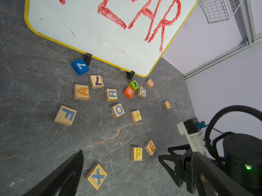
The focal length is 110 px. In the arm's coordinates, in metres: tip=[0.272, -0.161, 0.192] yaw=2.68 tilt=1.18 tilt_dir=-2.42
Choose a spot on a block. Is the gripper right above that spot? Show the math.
Block: at (81, 91)
Spot straight below the gripper: (69, 164)
Offset right in the picture: about -0.021 m (measured in the arm's xy plane; from this camera angle, the point appears right of the landing spot)
Offset up in the picture: about 0.138 m
Picture right, in the arm's axes = (cos(yaw), sin(yaw)) = (cos(2.68), sin(2.68)) = (-0.895, 0.445)
Picture up, in the arm's axes = (-sin(yaw), cos(yaw)) = (-0.445, -0.895)
Move = offset right * picture right + offset up * picture up = -0.021 * (-0.895, 0.445) + 0.138 * (-0.445, -0.895) = (-0.043, -0.133) m
Goal = tip + move = (0.272, -0.161) + (-0.043, -0.133) = (0.229, -0.294) m
Length of the move = sqrt((-0.043)^2 + (-0.133)^2) = 0.140 m
Lined up (within 0.02 m)? 0.140 >= 0.02, so no
